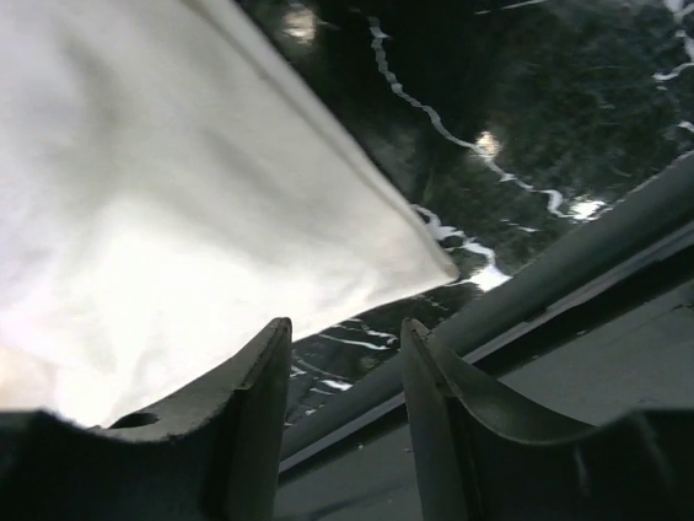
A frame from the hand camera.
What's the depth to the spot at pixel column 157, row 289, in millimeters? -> 194
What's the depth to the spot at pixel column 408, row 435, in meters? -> 0.267
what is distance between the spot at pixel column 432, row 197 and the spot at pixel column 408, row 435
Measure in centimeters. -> 16.8
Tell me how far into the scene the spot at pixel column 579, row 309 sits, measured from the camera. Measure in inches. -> 7.1
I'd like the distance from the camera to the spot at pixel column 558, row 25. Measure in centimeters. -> 10.8
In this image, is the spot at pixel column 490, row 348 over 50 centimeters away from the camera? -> no
